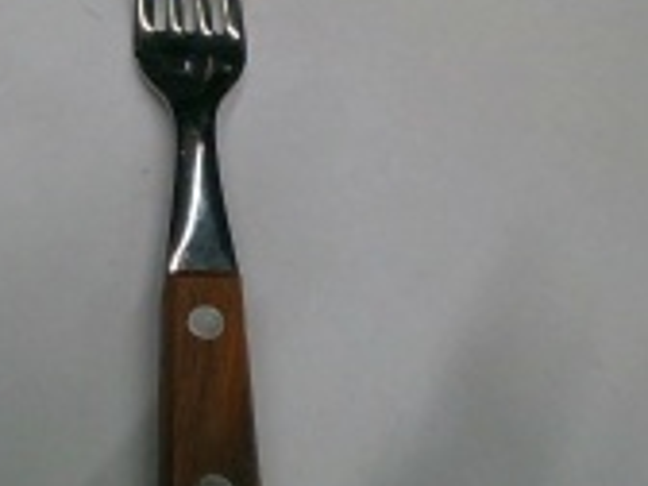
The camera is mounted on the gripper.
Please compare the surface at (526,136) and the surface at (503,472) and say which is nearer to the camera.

surface at (503,472)

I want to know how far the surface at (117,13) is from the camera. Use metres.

0.183

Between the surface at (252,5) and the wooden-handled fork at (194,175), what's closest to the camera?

wooden-handled fork at (194,175)

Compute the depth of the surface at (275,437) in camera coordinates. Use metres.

0.136

